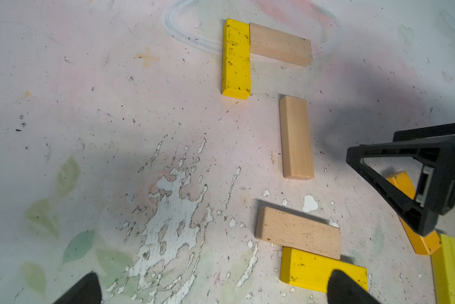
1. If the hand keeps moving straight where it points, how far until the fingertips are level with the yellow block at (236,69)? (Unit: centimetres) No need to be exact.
Something like 20 centimetres.
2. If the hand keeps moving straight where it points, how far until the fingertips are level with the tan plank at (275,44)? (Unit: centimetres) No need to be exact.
Something like 24 centimetres.
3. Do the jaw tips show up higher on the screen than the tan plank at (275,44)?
No.
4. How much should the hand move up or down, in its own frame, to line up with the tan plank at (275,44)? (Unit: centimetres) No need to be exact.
The TCP, moving up or down in the gripper's frame to center on the tan plank at (275,44), needs to go 6 centimetres up.
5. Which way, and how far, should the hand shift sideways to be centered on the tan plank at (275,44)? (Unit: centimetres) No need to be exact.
It comes to 8 centimetres to the right.
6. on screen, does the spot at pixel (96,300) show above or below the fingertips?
The spot at pixel (96,300) appears below the fingertips in the picture.
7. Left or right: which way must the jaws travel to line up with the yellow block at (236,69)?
For the yellow block at (236,69), it's right.
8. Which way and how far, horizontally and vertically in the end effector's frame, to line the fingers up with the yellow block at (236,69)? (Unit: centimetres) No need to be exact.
The gripper should go 2 centimetres to the right and 4 centimetres up.
